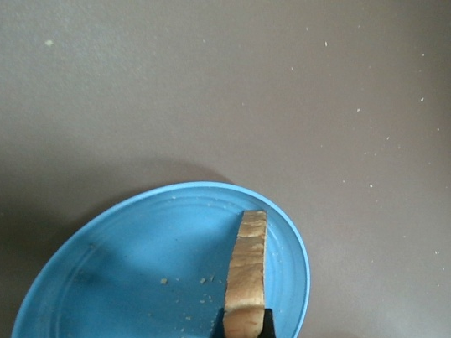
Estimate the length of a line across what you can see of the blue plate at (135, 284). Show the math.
Real size ≈ 18.2 cm
Edge pixels: (17, 314), (302, 244)
Apparent size = sqrt((302 - 17)^2 + (314 - 244)^2) = 293 px
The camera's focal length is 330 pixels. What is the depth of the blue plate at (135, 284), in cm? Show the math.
Distance from the camera = focal length * real size / apparent size = 330 * 18.2 / 293 = 20.5 cm
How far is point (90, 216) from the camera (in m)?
0.195
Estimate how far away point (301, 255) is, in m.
0.259
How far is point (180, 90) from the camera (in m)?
0.203
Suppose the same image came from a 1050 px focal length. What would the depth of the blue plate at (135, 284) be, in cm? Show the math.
Distance from the camera = focal length * real size / apparent size = 1050 * 18.2 / 293 = 65.2 cm
